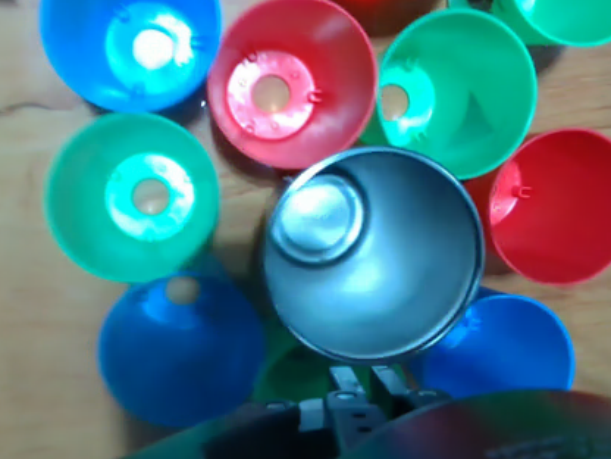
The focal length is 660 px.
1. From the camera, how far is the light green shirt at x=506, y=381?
I can't see the light green shirt here.
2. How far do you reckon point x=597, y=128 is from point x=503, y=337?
approx. 143 millimetres
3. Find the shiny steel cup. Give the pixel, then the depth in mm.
x=372, y=256, 386 millimetres
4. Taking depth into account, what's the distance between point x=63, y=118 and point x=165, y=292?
approx. 116 millimetres
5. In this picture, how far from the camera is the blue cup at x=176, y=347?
approx. 376 millimetres
